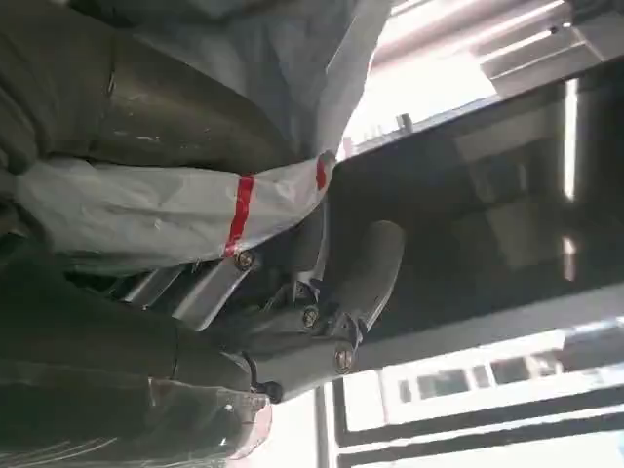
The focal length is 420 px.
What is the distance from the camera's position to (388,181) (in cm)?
25.5

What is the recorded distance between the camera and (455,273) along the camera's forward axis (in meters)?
0.206

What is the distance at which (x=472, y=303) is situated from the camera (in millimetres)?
195

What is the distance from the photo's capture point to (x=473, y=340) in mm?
198

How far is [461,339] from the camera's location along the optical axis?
7.80 inches

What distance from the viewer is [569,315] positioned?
0.606ft

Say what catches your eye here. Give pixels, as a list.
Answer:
- parcel [172, 209]

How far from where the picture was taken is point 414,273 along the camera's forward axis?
21.4 cm
